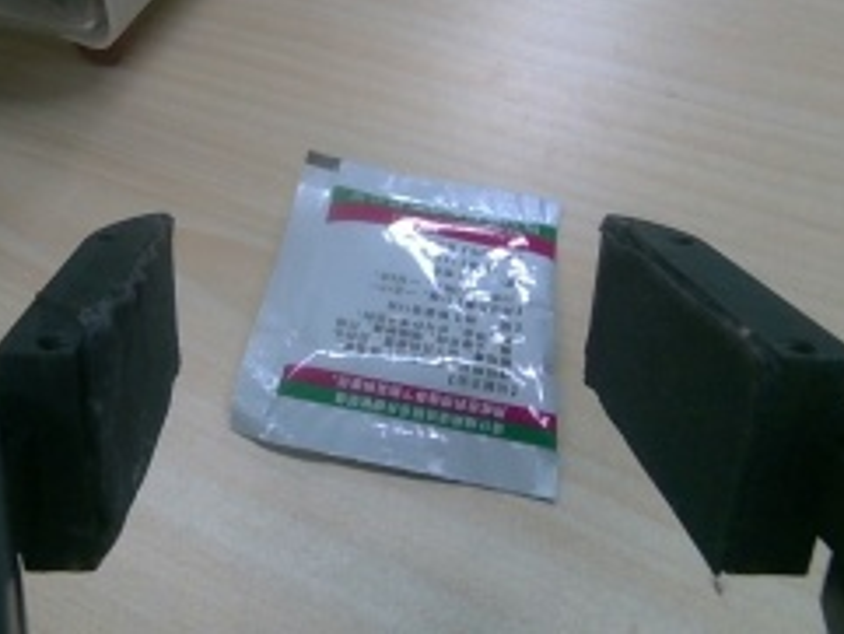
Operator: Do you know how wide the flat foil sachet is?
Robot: 6.7 centimeters.
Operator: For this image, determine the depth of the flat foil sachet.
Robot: 17.3 centimeters.
